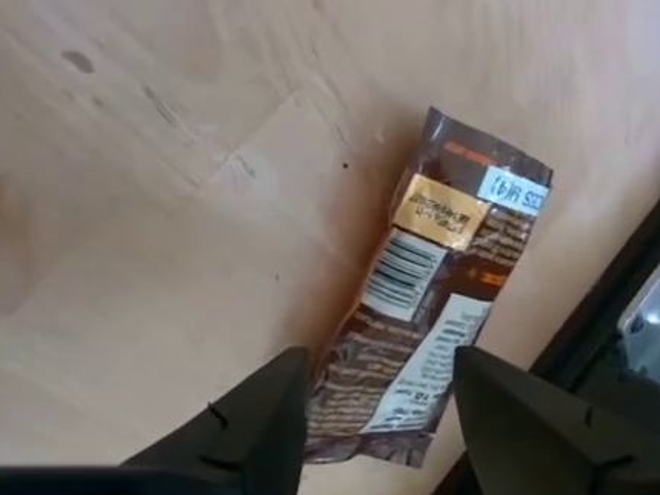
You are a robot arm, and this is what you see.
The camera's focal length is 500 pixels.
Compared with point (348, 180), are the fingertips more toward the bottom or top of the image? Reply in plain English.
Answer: The fingertips are closer to the bottom edge than point (348, 180).
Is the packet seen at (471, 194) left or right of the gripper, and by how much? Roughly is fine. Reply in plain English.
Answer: Just about 1 in right.
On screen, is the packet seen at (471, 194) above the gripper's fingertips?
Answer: Yes.
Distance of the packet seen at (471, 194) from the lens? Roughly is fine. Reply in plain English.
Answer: Close to 6 in.
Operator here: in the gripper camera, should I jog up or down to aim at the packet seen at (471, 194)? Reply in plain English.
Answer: Up from the camera's view.
